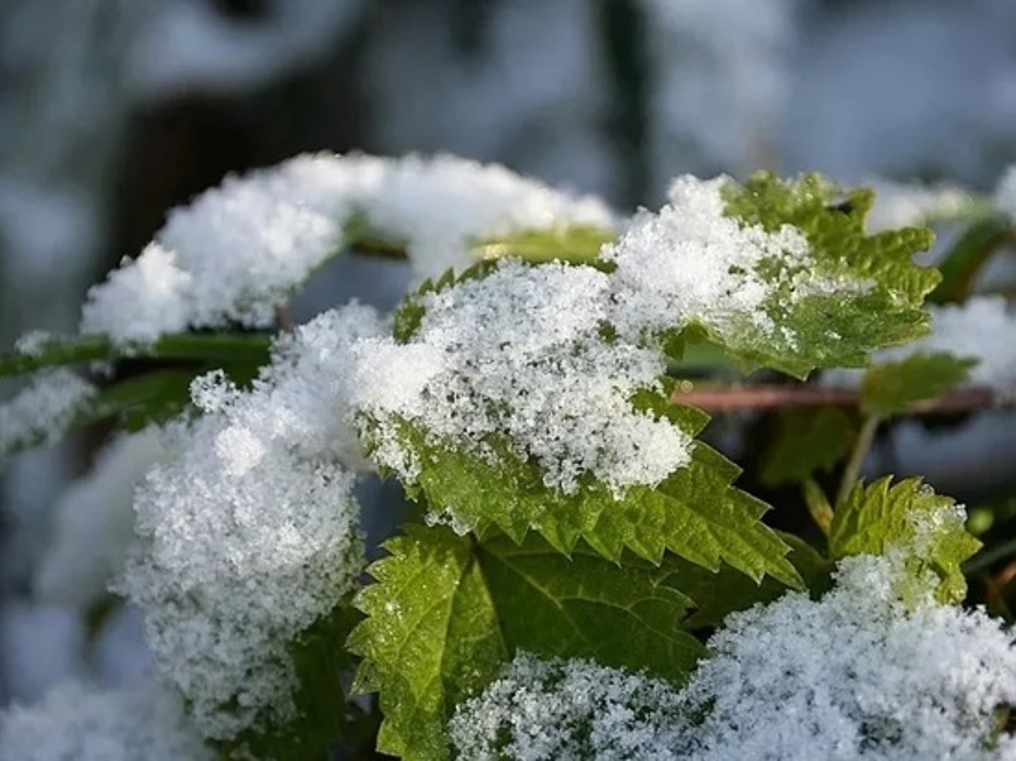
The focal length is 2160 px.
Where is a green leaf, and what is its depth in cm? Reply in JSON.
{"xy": [597, 510], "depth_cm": 24.5}
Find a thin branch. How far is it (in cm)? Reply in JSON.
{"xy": [826, 399], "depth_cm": 30.6}
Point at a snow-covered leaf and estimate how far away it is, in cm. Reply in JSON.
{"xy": [906, 531], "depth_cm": 24.4}
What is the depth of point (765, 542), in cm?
24.3
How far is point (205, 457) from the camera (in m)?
0.26
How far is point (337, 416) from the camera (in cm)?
25.9
